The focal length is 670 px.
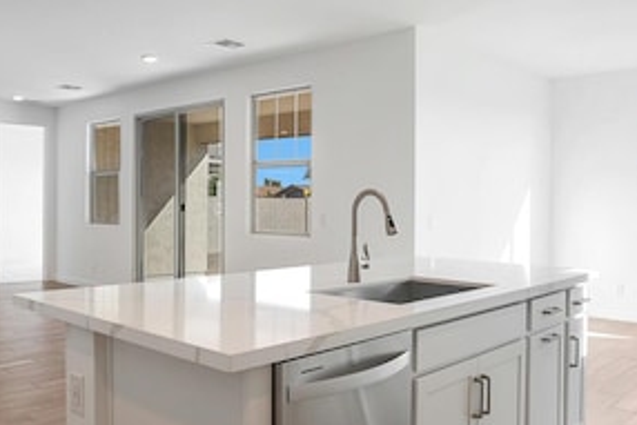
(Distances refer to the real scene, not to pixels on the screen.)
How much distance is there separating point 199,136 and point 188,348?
620cm

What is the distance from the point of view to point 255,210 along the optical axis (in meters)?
6.68

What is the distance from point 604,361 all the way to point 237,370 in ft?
14.8

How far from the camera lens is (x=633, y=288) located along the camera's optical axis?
714cm

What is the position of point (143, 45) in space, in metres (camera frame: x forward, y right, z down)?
(5.76, -1.55, -1.47)

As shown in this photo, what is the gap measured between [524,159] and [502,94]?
80 cm

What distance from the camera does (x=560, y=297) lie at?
3.19 m

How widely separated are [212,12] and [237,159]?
83.6 inches

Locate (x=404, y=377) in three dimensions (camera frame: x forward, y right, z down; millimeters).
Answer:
(2132, 255, 510)

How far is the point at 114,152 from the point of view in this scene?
8.47 metres

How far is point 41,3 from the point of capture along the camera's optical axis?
4481 millimetres

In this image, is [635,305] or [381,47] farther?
[635,305]

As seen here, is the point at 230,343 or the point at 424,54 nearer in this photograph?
the point at 230,343

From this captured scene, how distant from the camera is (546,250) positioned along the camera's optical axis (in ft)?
24.9

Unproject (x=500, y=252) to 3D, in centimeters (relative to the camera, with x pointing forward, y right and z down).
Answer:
(669, 170, 38)

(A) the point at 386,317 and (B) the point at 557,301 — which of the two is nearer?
(A) the point at 386,317

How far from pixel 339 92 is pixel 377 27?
73 cm

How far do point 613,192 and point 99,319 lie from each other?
6.49m

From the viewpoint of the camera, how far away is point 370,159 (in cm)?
569

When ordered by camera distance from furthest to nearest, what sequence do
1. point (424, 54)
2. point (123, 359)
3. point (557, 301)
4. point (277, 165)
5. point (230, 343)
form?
1. point (277, 165)
2. point (424, 54)
3. point (557, 301)
4. point (123, 359)
5. point (230, 343)

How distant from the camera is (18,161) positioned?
428 inches

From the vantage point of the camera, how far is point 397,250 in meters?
5.59

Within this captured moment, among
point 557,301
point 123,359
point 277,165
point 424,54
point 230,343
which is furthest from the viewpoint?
point 277,165
